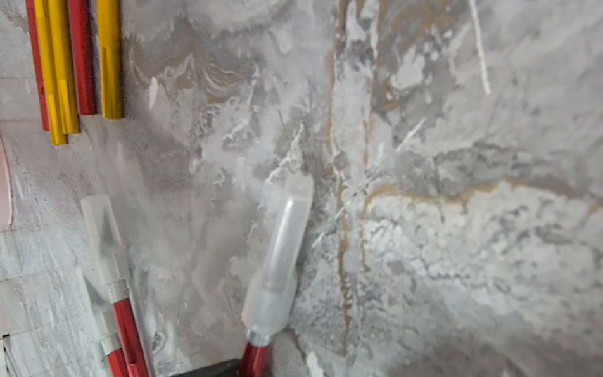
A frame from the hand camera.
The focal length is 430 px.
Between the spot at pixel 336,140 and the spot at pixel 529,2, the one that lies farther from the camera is the spot at pixel 336,140.
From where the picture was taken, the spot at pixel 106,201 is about 24cm away.
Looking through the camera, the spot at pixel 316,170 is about 11cm away.
